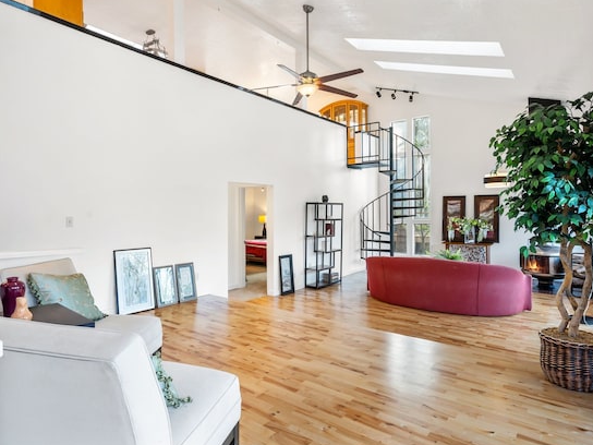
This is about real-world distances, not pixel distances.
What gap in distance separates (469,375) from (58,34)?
5.20m

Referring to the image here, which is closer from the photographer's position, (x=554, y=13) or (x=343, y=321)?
(x=554, y=13)

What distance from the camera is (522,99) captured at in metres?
7.25

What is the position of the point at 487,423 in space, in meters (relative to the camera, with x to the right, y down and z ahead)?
(1.21, 1.28, 2.34)

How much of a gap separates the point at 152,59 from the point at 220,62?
11.3 ft

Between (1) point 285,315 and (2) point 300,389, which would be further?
(1) point 285,315

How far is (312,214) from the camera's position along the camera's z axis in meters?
7.90

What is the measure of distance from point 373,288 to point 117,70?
515cm

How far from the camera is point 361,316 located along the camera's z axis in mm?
5543

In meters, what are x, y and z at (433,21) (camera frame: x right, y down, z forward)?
(1.53, -2.26, 4.09)

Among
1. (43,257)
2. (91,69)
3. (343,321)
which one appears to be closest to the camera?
(43,257)

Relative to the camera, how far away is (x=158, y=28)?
6396mm

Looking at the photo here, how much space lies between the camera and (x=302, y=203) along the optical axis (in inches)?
299

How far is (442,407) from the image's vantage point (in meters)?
2.53

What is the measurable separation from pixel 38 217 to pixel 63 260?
1.02 metres

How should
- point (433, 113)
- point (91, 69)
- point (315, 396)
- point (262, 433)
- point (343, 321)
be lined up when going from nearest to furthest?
1. point (262, 433)
2. point (315, 396)
3. point (91, 69)
4. point (343, 321)
5. point (433, 113)

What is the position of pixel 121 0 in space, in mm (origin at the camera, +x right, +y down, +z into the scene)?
(-2616, -3316, 5435)

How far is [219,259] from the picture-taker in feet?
19.0

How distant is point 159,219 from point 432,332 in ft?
12.8

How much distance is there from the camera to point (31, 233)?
146 inches

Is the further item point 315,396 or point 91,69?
point 91,69

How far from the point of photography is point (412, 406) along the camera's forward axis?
254 centimetres

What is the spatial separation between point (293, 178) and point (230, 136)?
1.85m
